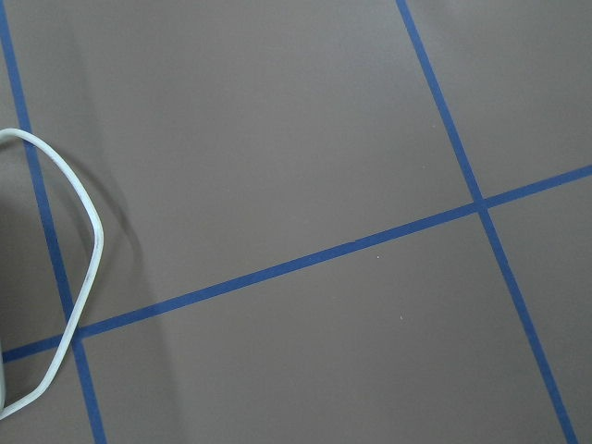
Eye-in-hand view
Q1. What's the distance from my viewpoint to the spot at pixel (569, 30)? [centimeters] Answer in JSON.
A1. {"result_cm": 45.8}

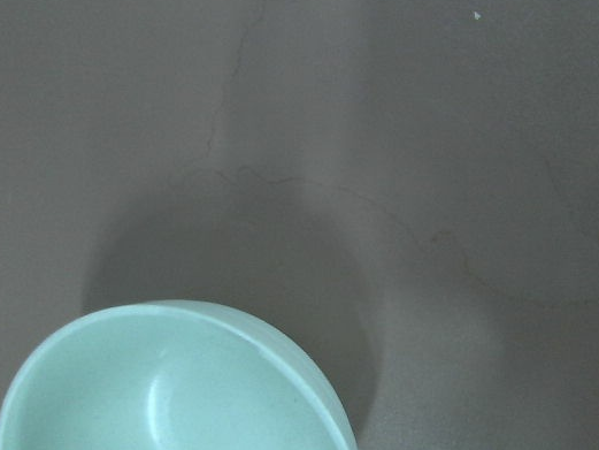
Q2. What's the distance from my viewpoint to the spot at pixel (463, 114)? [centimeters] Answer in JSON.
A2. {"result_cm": 19.3}

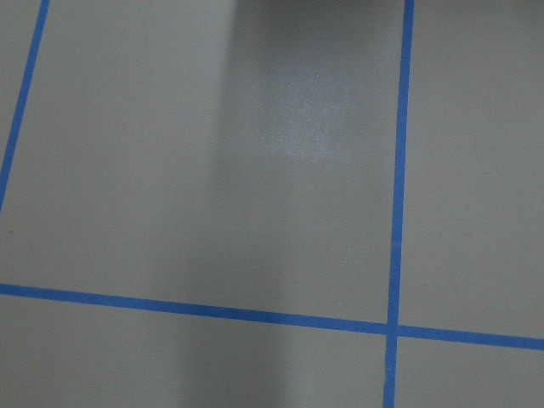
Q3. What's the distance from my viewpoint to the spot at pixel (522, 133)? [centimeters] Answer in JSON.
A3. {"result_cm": 38.7}

